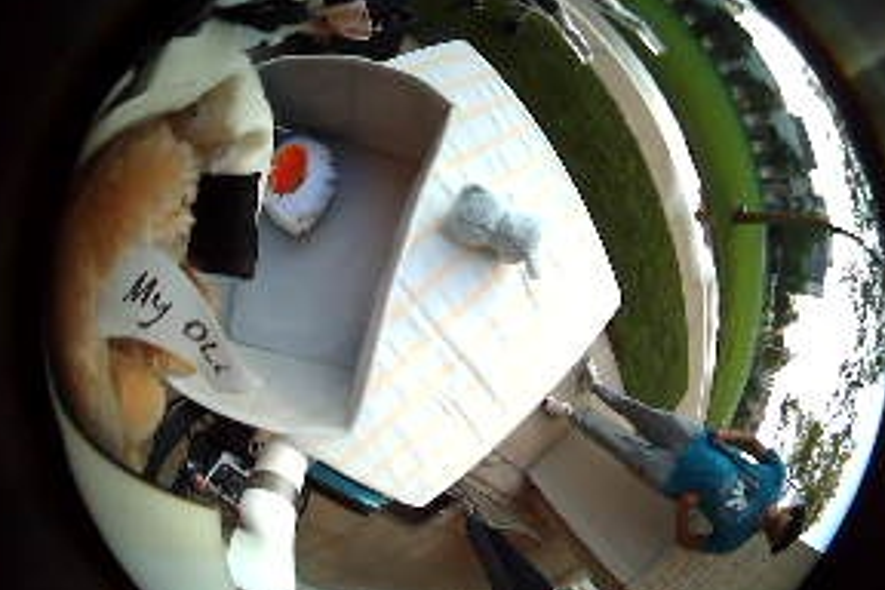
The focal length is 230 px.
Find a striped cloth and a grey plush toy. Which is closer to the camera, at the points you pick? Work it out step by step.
Striped cloth: at (477, 342), depth ≈ 39.6 cm
Grey plush toy: at (477, 222), depth ≈ 29.5 cm
Comparison: 29.5 < 39.6
Answer: grey plush toy
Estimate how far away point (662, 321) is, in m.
1.86
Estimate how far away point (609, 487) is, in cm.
111.9
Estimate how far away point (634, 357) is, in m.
1.76
